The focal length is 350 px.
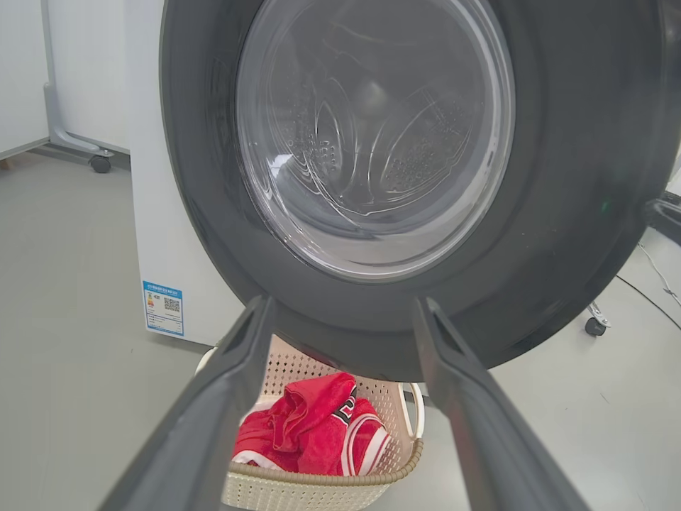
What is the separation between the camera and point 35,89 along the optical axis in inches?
37.82

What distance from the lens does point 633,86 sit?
0.599 feet

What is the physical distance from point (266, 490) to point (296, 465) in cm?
7.5

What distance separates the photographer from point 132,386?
54.4 centimetres

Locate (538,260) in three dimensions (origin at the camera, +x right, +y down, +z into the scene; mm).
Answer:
(139, 4, 238)

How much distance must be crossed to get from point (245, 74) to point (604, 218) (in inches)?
14.87

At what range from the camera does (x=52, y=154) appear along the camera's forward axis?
1.15m

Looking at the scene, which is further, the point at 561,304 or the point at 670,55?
the point at 561,304

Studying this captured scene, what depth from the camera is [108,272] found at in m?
0.76

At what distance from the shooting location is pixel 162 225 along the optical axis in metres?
0.51

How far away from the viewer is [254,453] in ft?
1.35

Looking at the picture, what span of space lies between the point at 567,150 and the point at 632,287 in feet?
5.80

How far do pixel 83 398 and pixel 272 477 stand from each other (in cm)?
35.3

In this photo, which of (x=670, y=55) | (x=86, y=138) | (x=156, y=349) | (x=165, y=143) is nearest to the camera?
(x=670, y=55)

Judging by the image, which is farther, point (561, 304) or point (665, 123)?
point (561, 304)

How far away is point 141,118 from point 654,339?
158.6cm

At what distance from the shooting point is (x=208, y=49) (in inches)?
14.63

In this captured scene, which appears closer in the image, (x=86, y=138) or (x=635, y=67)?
(x=635, y=67)

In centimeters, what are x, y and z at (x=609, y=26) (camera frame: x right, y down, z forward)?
(14.7, -12.5, 18.2)

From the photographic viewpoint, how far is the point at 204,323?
58.8cm

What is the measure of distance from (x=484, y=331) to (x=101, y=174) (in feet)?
4.21

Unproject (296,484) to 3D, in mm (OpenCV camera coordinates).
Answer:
(-46, 245, 355)

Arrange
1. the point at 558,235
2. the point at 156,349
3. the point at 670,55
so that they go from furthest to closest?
the point at 156,349, the point at 558,235, the point at 670,55
